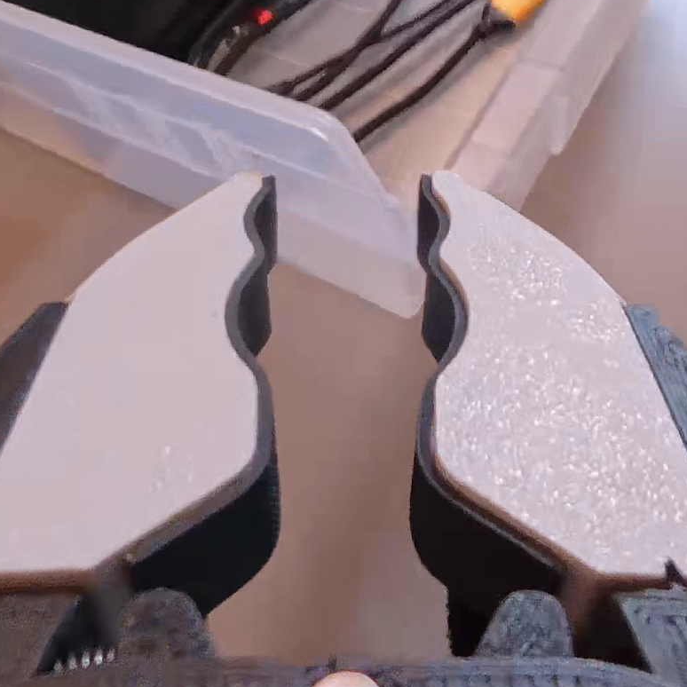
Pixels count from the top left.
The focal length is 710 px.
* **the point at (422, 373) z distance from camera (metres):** 0.206
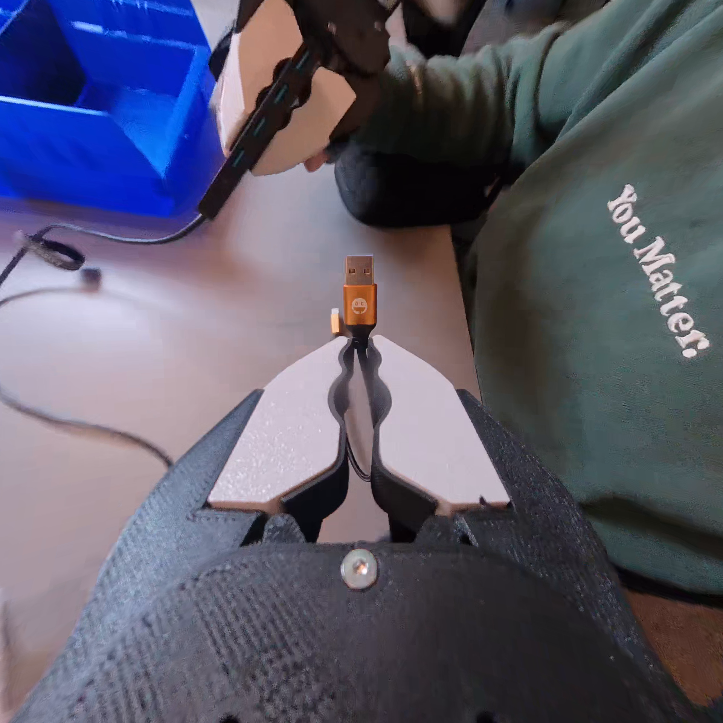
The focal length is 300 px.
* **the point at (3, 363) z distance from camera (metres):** 0.238
